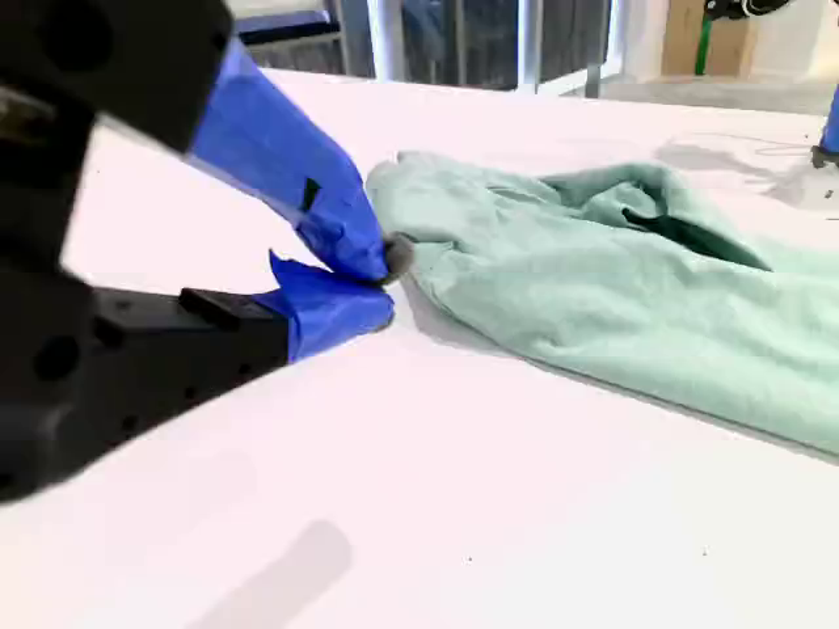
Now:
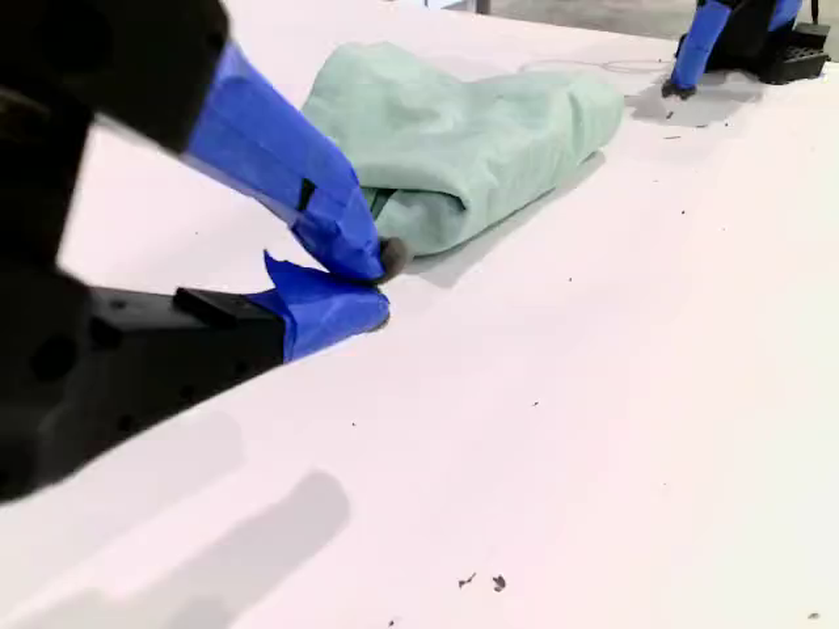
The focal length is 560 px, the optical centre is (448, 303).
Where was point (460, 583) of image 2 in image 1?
out of view
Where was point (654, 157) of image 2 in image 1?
[810, 243]
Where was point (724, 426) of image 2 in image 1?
out of view
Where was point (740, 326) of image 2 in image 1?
out of view
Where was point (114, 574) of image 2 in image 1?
out of view
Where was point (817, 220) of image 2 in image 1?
out of view
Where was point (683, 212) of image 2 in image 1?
out of view
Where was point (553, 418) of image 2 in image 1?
[728, 574]
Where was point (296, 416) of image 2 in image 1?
[408, 537]
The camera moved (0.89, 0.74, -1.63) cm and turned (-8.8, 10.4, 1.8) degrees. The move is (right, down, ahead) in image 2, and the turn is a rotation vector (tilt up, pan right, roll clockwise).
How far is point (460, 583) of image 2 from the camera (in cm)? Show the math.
In image 1: out of view, so can't triangulate
Depth: about 12.7 cm
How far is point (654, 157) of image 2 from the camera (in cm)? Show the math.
In image 1: (810, 243)
Lens distortion: too large to triangulate
Depth: about 35.2 cm
